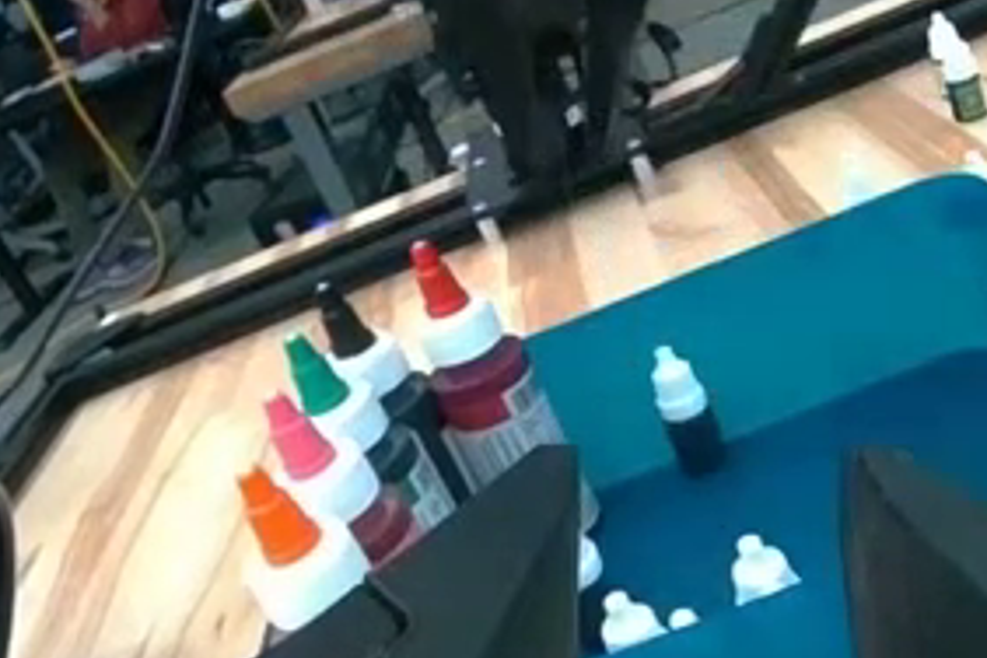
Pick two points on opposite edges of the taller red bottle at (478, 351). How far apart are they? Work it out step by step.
Actual size ≈ 2.6 cm
Opposite edges: (435, 371), (512, 336)
Apparent size = √((512 − 435)² + (371 − 336)²) = 85 px
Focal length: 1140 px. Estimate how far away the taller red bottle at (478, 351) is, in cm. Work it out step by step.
Distance from the camera = focal length × actual size ÷ apparent size = 1140 × 2.6 ÷ 85 = 34.9 cm
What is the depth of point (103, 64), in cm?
346.7
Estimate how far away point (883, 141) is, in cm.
64.6
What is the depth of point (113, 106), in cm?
349.7
